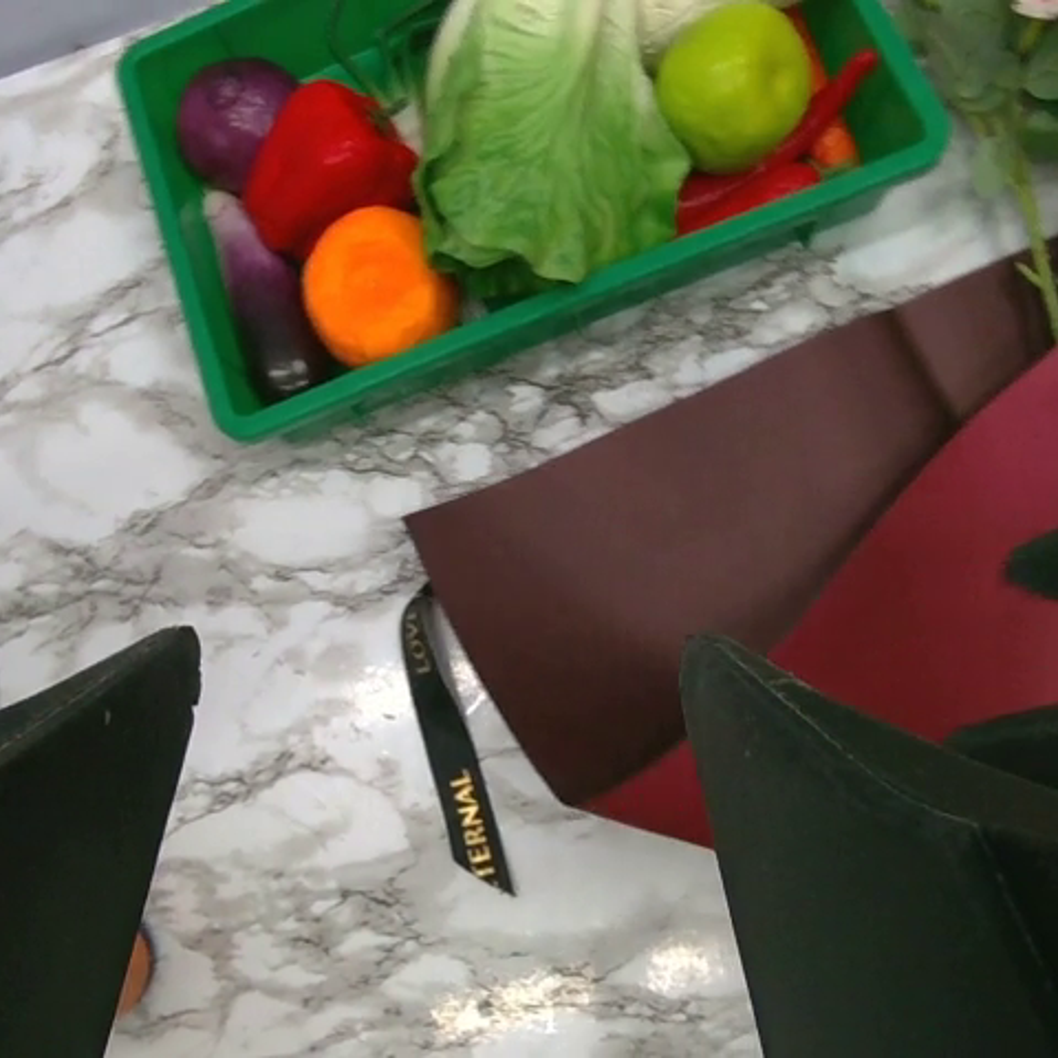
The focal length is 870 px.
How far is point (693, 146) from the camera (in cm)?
40.9
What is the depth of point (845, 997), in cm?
8.7
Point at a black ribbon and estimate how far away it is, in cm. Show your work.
Pixel: (470, 816)
Endpoints: (408, 603), (487, 883)
Size in the image = sqrt((487 - 408)**2 + (883 - 603)**2) = 291 px
Physical size ~ 14.3 cm
Distance from the camera = focal length * physical size / size in the image = 870 * 14.3 / 291 = 42.8 cm
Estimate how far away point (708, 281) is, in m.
0.458
